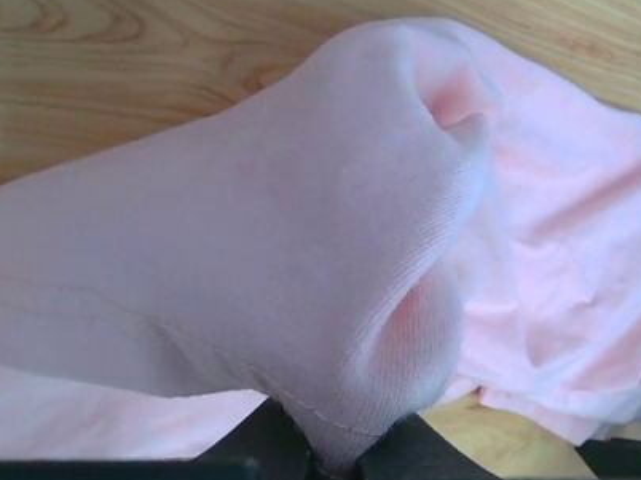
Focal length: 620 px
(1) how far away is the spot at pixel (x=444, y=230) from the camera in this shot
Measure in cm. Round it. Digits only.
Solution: 12
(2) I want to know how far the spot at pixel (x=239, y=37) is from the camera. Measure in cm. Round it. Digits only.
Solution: 28
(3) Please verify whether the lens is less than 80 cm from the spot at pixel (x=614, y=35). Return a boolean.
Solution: true
